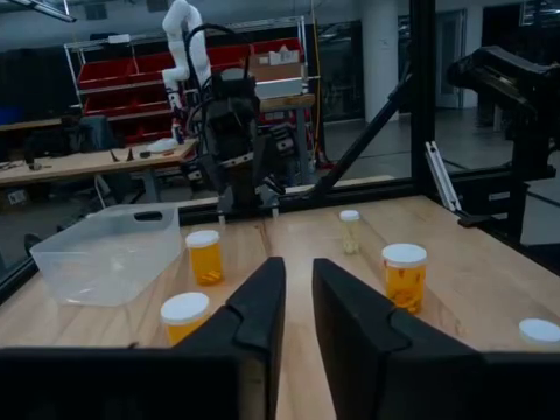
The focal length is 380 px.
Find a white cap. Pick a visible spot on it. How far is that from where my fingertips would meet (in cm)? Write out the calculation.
Where the fingertips would meet: pixel (304, 279), depth ≈ 11.0 cm
White cap: pixel (186, 308), depth ≈ 34.7 cm
Forward = object depth - fingertip depth = 34.7 - 11.0 = 23.7 cm
Right of the fingertips ≈ -8.7 cm
Down from the fingertips ≈ 6.8 cm
Straight-line distance = √(forward² + right² + down²) = √(23.7² + (-8.7)² + 6.8²) = 26.1 cm
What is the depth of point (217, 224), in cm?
74.8
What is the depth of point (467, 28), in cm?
489.1
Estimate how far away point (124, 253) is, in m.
0.49
